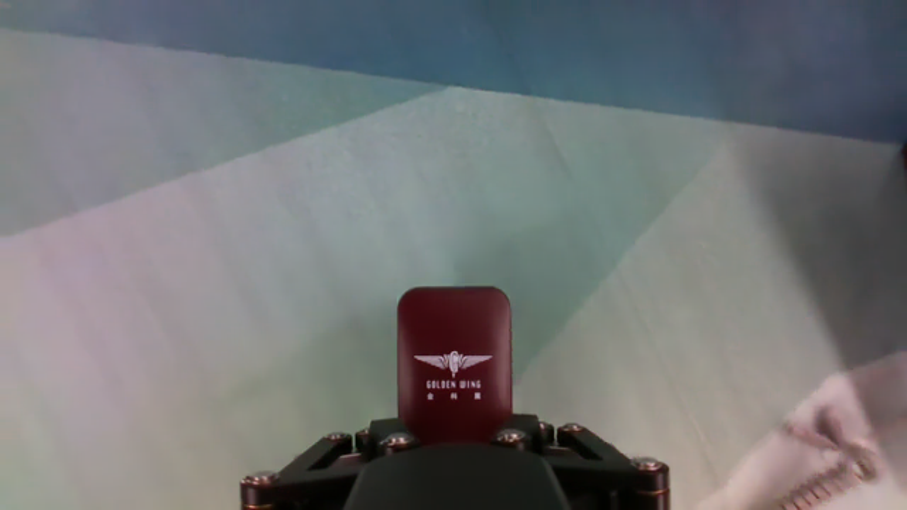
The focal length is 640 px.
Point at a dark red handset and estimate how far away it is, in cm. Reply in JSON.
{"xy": [455, 373], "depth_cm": 17.5}
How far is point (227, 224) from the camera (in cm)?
32.5
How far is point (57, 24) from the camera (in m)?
0.311
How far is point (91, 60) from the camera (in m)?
0.314
